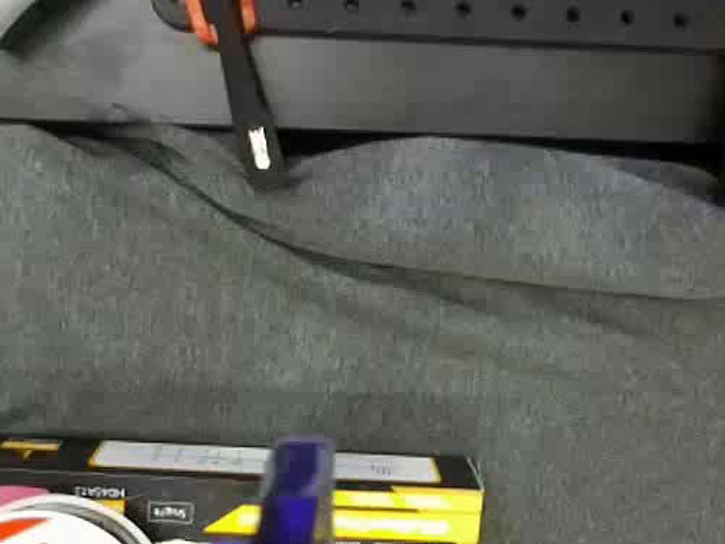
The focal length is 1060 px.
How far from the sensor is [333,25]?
1.635 feet

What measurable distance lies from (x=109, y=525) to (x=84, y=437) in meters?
0.085

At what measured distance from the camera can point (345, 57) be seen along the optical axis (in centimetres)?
51.1

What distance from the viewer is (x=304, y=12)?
0.497m

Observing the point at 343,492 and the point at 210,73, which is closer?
the point at 343,492

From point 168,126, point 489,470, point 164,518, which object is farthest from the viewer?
point 489,470

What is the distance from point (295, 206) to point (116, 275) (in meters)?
0.100

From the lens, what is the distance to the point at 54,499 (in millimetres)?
462

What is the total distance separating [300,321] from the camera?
1.738ft

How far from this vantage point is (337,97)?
0.513m

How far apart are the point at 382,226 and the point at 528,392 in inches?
4.70

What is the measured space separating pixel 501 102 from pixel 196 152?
14.6 centimetres

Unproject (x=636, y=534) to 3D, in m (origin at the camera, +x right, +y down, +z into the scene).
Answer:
(0.145, 0.139, 0.546)

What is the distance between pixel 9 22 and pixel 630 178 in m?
0.283

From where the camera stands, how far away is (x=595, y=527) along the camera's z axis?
544mm

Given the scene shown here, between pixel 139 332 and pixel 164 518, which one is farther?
pixel 139 332

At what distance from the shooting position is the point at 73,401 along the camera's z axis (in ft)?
1.737

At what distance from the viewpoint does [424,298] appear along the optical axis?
519mm

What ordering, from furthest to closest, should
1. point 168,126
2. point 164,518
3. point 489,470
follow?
point 489,470 → point 168,126 → point 164,518

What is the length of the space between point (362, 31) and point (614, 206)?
141 millimetres

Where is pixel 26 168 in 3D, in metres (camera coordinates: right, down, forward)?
(-0.158, -0.048, 0.520)

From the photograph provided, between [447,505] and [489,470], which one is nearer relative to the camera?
[447,505]

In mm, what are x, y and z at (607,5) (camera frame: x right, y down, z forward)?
(113, -123, 499)
